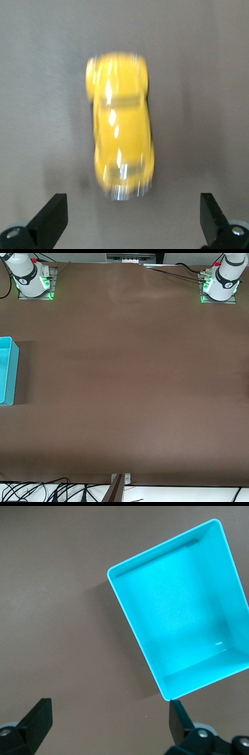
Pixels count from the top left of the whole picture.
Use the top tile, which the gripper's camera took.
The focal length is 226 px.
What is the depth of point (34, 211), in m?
0.18
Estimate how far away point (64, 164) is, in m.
0.18
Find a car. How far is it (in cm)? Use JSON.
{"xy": [120, 127], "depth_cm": 15.5}
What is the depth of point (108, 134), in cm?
15.5
